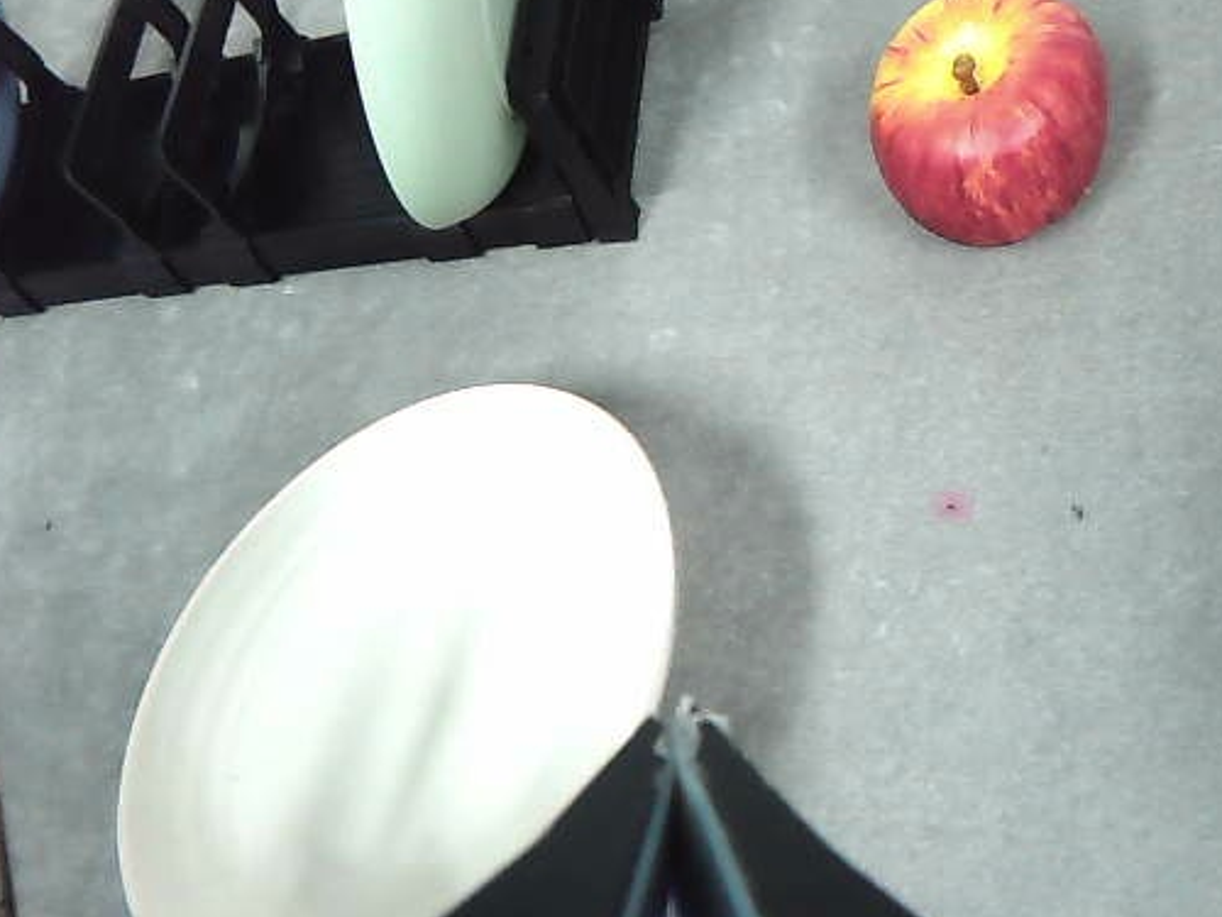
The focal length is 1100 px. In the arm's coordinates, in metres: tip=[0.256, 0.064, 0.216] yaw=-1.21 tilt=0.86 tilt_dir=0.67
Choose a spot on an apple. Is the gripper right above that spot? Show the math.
Apple: pixel (988, 108)
Where the gripper would land: (917, 914)
Error right in the picture ~ 0.047 m
Error up in the picture ~ 0.212 m
Picture right, in the arm's axes = (cos(yaw), sin(yaw)) = (cos(-1.21), sin(-1.21)) = (0.353, -0.936)
Picture up, in the arm's axes = (-sin(yaw), cos(yaw)) = (0.936, 0.353)
Move = error right * picture right + error up * picture up = 0.047 * (0.353, -0.936) + 0.212 * (0.936, 0.353) = (0.215, 0.031) m
New position = tip + move = (0.256, 0.064) + (0.215, 0.031) = (0.471, 0.095) m
Length of the move = sqrt(0.215**2 + 0.031**2) = 0.217 m
Lined up (within 0.02 m)? 0.217 >= 0.02, so no
